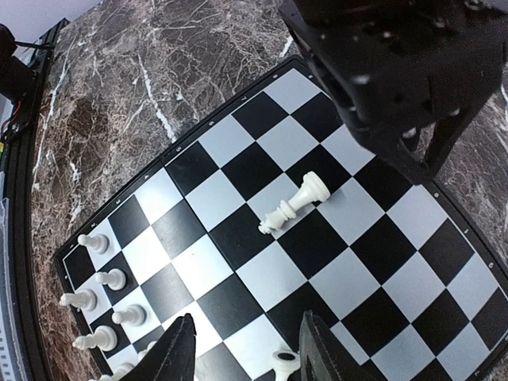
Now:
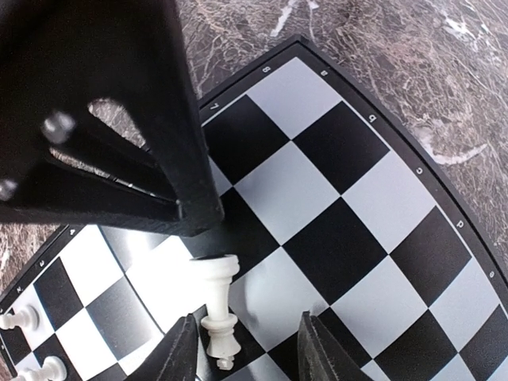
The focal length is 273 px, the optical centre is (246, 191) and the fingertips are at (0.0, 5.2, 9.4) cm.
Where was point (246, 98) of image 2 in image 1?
[263, 93]
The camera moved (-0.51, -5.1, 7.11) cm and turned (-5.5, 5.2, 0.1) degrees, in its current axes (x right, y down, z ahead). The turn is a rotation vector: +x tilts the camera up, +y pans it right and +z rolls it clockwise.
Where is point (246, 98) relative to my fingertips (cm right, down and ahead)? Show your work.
Same point in image 1: (263, 93)
Lens distortion: small
Corrected for the turn = (263, 93) rotated by (5.5, -5.2, -0.1) degrees = (238, 62)
Parallax in y = 62 − 98 = -36 px
Pixels from centre = 62 − 191 = -129 px
Depth = (focal length × move down − pixels from centre × move ahead) / parallax = (273 × (-5.1) − (-129) × 7.11) / (-36) = (-1392.3 − (-917.19)) / (-36) = -475.11 / (-36) = 13.2 cm
Right of the camera = (x − centre x) × depth / focal length = (246 − 246) × 13.2 / 273 = 0.0 cm
Down from the camera = (y − centre y) × depth / focal length = (98 − 191) × 13.2 / 273 = -4.5 cm
From the fingertips = (right, down, depth) − fingertips = (0.0, -4.5, 13.2) − (0.0, 5.2, 9.4) = (0.0, -9.7, 3.8) cm
Between the fingers? no
